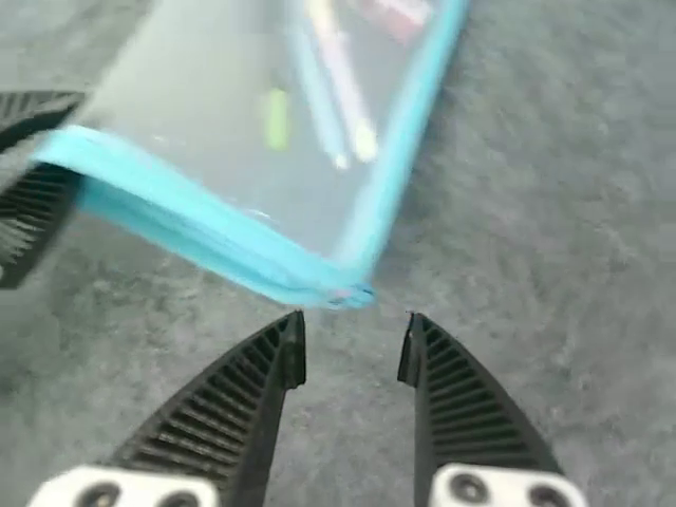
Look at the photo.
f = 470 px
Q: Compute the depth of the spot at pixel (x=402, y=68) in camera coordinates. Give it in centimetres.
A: Depth: 27.5 centimetres.
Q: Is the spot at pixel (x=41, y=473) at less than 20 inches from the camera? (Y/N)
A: Y
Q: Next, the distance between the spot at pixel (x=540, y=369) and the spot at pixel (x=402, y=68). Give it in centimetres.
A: Around 19.4 centimetres, point to point.
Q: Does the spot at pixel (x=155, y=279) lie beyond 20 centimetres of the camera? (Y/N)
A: Y
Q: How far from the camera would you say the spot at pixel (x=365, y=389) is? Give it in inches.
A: Roughly 10.8 inches.
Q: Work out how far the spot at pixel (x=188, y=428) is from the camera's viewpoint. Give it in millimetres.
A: Estimated at 88 millimetres.
